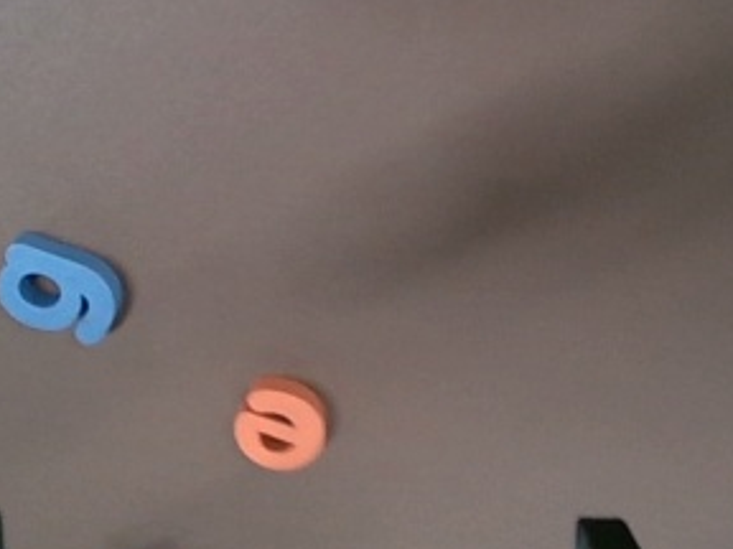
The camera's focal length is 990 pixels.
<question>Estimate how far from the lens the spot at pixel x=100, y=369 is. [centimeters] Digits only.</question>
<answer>28.6</answer>
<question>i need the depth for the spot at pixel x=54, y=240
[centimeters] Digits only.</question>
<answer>27.0</answer>
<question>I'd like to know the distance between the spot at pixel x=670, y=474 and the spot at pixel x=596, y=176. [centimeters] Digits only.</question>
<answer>9.5</answer>
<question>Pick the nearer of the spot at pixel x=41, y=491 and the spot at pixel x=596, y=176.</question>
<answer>spot at pixel x=596, y=176</answer>
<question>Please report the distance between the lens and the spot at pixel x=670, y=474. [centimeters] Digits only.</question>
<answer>29.2</answer>
